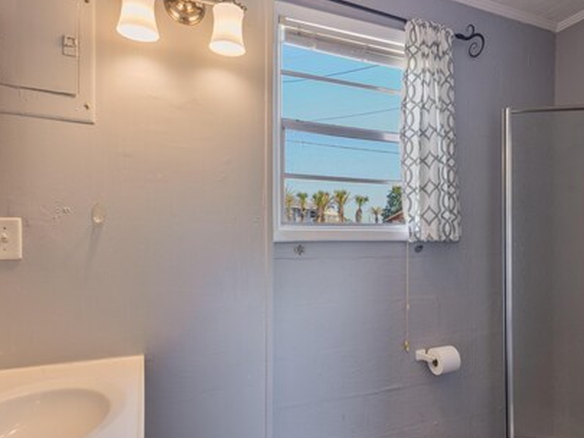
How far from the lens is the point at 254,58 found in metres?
1.40

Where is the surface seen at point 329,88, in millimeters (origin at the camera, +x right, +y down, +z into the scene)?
(177, -580, 1725)

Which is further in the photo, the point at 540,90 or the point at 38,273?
the point at 540,90

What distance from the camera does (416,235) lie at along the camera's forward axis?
1.65 meters

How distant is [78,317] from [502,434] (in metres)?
2.04

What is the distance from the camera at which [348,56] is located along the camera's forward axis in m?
1.75

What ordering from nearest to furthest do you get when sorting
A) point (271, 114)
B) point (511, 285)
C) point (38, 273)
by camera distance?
point (38, 273) → point (271, 114) → point (511, 285)

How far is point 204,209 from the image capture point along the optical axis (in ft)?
4.31

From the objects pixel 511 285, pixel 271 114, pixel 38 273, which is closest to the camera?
pixel 38 273

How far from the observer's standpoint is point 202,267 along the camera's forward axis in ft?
4.26

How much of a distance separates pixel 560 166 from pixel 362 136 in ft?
3.32

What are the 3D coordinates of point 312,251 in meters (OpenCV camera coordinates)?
(0.09, 0.14, 1.57)

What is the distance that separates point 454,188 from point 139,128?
1.32 m

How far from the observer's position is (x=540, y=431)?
5.56 feet

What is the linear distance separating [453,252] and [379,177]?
20.5 inches

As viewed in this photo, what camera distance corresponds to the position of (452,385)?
1744mm

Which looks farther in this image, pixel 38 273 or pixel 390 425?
pixel 390 425

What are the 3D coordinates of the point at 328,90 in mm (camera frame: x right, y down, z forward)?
(170, -572, 1722)

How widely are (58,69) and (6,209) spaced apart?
44 cm

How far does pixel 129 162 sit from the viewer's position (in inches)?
49.1

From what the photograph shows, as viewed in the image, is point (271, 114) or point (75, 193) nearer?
point (75, 193)

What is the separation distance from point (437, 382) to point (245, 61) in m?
1.64

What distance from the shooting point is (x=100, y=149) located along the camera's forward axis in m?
1.23
